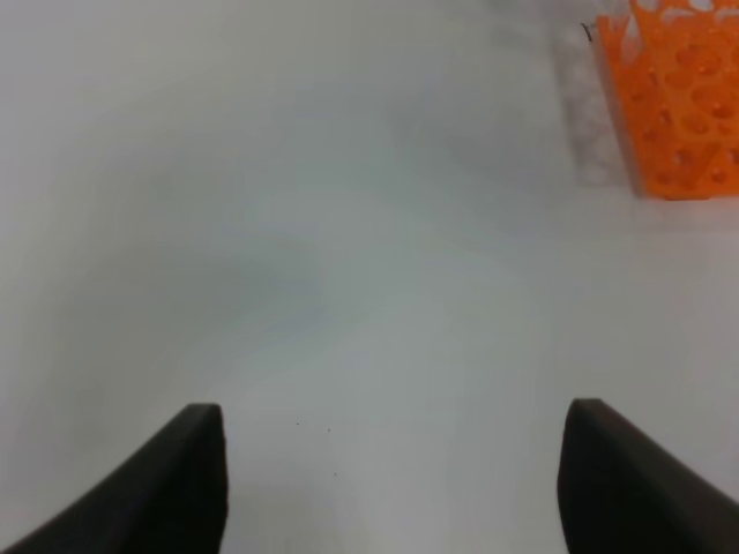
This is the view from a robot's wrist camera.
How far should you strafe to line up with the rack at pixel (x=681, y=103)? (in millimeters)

179 millimeters to the right

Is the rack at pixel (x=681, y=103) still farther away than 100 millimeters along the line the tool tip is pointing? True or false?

true

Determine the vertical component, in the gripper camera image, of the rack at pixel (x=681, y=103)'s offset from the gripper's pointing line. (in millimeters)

9 millimeters up

